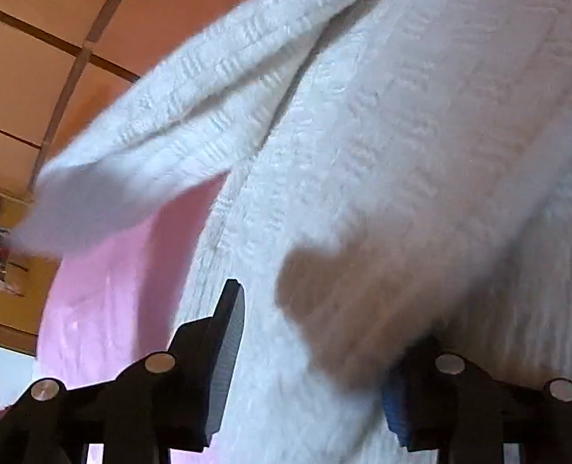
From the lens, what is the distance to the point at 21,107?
1.865 ft

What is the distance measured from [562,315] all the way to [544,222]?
0.090 feet

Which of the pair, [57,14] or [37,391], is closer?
[37,391]

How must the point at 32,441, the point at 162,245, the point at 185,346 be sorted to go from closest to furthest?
the point at 32,441, the point at 185,346, the point at 162,245

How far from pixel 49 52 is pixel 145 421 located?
0.578 m

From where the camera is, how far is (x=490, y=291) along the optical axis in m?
0.105

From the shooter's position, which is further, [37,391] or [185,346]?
[185,346]

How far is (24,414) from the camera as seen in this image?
0.216 ft

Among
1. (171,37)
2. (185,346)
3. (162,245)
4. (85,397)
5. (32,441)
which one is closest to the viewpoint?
(32,441)

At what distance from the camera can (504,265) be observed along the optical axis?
0.103 m

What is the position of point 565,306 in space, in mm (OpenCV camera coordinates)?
(75, 22, 86)

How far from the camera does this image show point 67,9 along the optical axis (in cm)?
38.4

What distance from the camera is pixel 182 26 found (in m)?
0.430

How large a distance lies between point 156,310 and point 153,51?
1.176 feet

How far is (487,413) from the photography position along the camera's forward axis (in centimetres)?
6.8

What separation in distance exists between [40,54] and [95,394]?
0.574m

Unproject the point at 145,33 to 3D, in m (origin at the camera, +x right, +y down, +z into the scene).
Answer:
(-0.185, -0.252, 0.436)

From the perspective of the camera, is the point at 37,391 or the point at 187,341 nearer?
the point at 37,391

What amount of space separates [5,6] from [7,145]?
412mm

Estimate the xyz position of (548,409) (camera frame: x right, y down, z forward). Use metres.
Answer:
(0.056, 0.040, 0.065)

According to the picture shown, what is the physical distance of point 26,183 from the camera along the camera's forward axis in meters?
0.842

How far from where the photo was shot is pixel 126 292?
355 mm
